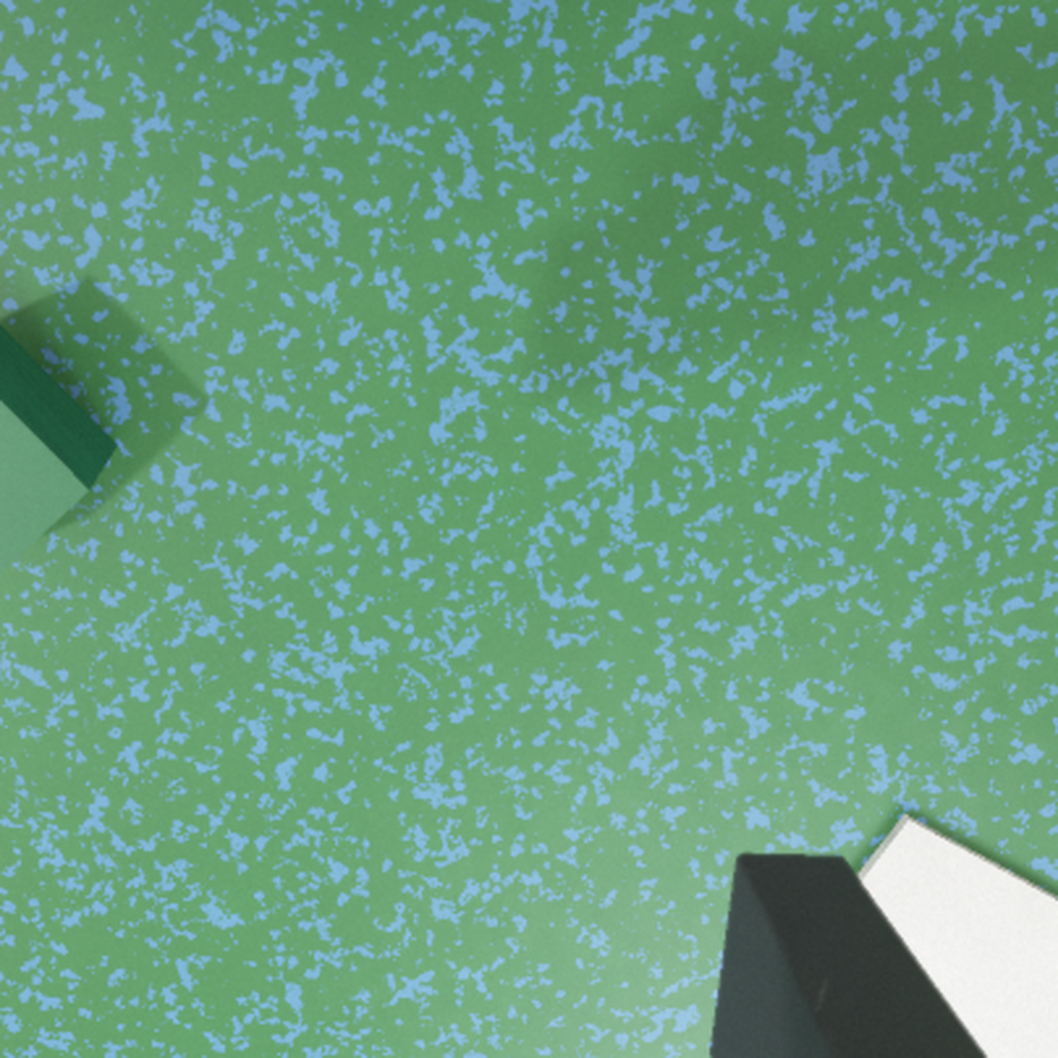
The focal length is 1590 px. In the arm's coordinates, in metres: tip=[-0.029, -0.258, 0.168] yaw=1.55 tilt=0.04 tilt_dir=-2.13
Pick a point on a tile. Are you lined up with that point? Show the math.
Tile: pixel (1012, 962)
Where the gripper would land: (337, 534)
Error right in the image ≈ 0.119 m
Error up in the image ≈ -0.073 m
Image right, in the arm's axes = (cos(yaw), sin(yaw)) = (cos(1.55), sin(1.55)) = (0.021, 1.000)
Image up, in the arm's axes = (-sin(yaw), cos(yaw)) = (-1.000, 0.021)
Move = error right · image right + error up · image up = 0.119 · (0.021, 1.000) + (-0.073) · (-1.000, 0.021) = (0.075, 0.117) m
Goal = tip + move = (-0.029, -0.258) + (0.075, 0.117) = (0.046, -0.141) m
Length of the move = √(0.075² + 0.117²) = 0.139 m
Lined up (within 0.02 m)? 0.139 ≥ 0.02, so no
